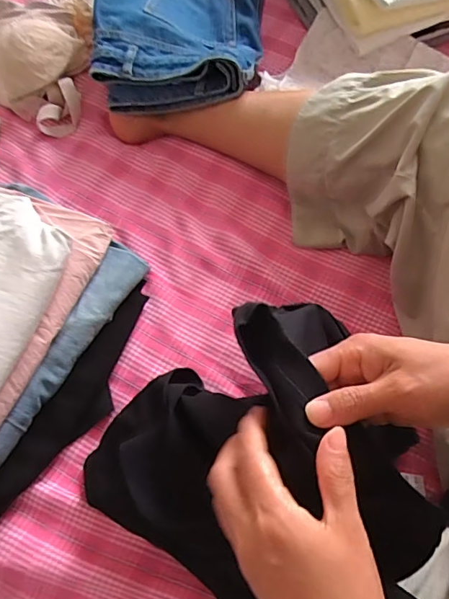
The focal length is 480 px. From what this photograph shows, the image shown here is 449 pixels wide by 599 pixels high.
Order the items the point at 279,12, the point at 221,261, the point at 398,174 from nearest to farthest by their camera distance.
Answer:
1. the point at 398,174
2. the point at 221,261
3. the point at 279,12

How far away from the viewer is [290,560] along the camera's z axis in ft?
0.75

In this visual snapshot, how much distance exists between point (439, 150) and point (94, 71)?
1.352ft

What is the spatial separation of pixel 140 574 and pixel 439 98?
523mm

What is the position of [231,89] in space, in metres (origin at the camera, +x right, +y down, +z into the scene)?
(0.010, -0.251, 0.598)

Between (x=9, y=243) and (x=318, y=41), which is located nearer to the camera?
(x=9, y=243)

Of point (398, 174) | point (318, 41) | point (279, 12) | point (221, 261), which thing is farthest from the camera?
point (279, 12)

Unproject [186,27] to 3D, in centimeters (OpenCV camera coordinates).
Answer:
(-5.1, -36.7, 68.5)

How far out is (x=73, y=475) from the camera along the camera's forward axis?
0.49 meters

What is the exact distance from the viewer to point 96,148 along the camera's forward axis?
2.124ft

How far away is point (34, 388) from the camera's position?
18.35 inches

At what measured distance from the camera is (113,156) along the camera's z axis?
649 millimetres

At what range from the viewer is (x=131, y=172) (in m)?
0.64

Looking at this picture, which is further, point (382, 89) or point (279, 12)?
point (279, 12)

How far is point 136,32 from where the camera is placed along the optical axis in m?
0.63

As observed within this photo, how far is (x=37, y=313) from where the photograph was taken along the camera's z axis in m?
0.46

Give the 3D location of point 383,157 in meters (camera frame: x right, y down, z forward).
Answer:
(0.160, -0.141, 0.486)

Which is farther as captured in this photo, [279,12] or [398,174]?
[279,12]

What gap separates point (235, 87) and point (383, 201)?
241mm

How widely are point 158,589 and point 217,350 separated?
0.24 m

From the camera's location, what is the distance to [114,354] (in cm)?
53.3

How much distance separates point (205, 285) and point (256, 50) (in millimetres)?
330

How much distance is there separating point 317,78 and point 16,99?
396mm
